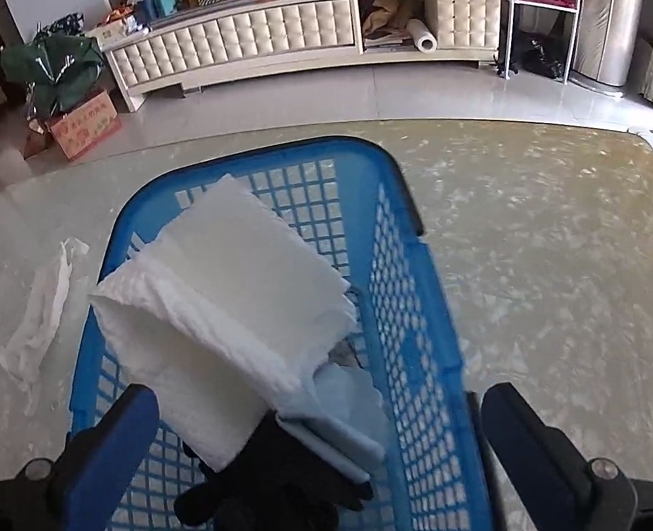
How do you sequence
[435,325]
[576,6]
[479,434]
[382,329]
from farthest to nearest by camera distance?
[576,6]
[382,329]
[435,325]
[479,434]

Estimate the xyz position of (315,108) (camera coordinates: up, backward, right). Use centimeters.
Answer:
(56.6, -131.8, -4.0)

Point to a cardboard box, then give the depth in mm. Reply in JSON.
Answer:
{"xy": [86, 128], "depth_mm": 1392}

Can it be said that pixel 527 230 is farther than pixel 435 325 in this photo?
Yes

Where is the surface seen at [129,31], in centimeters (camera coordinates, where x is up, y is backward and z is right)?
(98.2, -124.9, -81.5)

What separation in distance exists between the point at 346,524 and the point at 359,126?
384 millimetres

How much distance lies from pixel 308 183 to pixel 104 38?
5.401 ft

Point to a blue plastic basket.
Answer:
(419, 323)

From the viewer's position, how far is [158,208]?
193 mm

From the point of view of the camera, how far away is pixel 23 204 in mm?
448

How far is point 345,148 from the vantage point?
8.25 inches

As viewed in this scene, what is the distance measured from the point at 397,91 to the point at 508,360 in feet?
4.38

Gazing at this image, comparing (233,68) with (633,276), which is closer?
(633,276)

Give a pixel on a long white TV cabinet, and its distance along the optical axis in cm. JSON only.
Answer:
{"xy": [255, 34], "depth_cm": 134.3}

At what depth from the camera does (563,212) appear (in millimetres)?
304

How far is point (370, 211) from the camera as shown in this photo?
0.23m

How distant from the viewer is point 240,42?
1366 mm

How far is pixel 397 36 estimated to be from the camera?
56.05 inches

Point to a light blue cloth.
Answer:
(338,425)

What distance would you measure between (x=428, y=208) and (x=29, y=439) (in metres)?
0.39

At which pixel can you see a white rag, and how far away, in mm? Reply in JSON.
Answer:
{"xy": [41, 311], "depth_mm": 305}

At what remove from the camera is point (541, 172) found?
34.0 centimetres
